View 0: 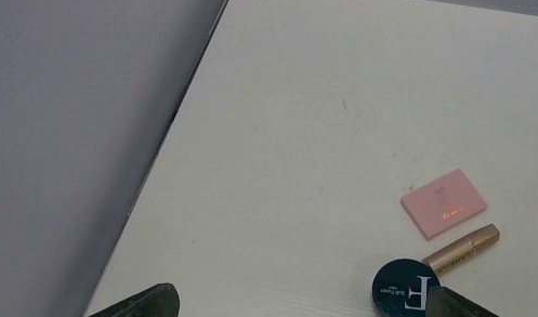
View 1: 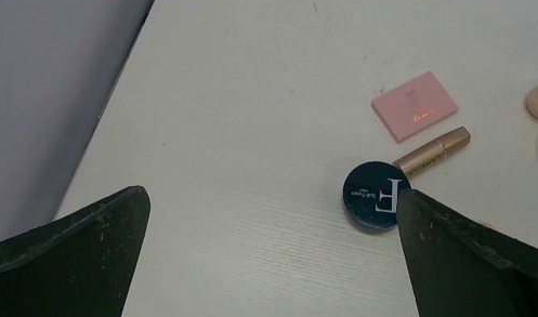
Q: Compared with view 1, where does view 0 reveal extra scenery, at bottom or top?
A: top
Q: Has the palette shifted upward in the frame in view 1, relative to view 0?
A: yes
